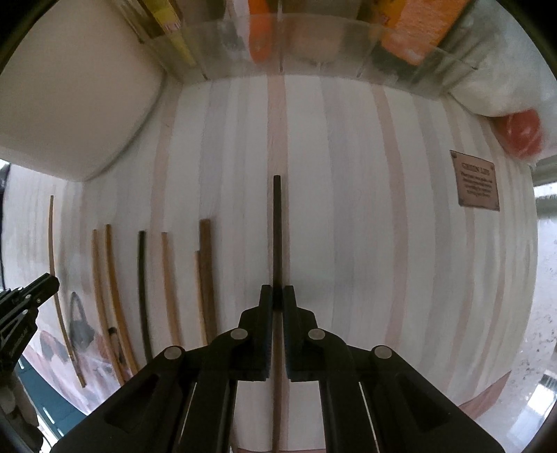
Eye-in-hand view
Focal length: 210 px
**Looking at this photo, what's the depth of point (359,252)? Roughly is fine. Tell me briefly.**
Approximately 13 centimetres.

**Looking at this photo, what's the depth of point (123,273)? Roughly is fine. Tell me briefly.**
Approximately 14 centimetres.

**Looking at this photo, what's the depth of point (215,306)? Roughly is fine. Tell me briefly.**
Approximately 13 centimetres.

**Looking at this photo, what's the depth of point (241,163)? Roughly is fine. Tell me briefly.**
Approximately 13 centimetres.

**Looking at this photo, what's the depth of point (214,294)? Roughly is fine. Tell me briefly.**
Approximately 13 centimetres.

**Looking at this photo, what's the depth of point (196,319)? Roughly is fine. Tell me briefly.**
Approximately 13 centimetres.

